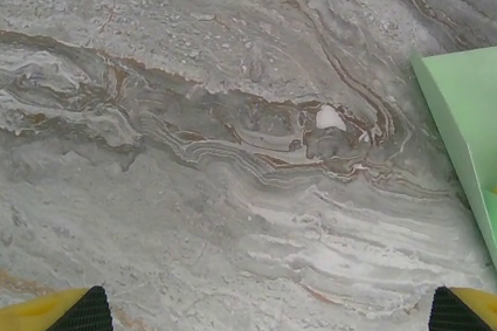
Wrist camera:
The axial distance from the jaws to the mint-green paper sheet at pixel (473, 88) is 9.6 inches.
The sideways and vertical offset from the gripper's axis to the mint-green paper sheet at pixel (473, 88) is 5.7 inches right and 1.4 inches down.
